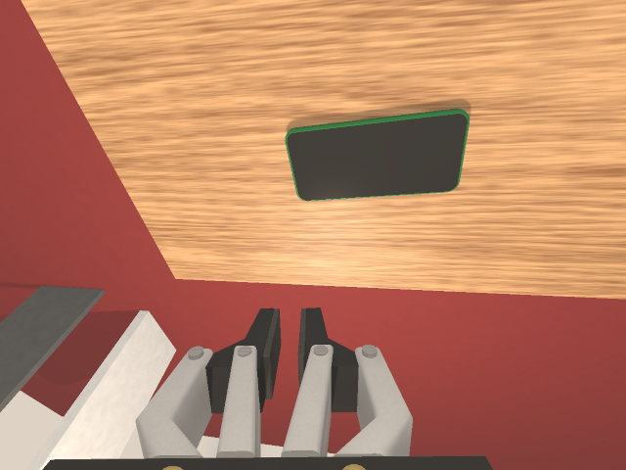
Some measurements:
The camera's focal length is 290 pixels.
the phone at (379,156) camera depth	24 cm.
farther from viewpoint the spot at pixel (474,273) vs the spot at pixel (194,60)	The spot at pixel (474,273).
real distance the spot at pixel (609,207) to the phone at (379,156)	21 cm.
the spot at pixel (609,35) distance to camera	18 cm.
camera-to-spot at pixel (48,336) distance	181 cm.
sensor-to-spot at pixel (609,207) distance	25 cm.
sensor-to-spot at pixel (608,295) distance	31 cm.
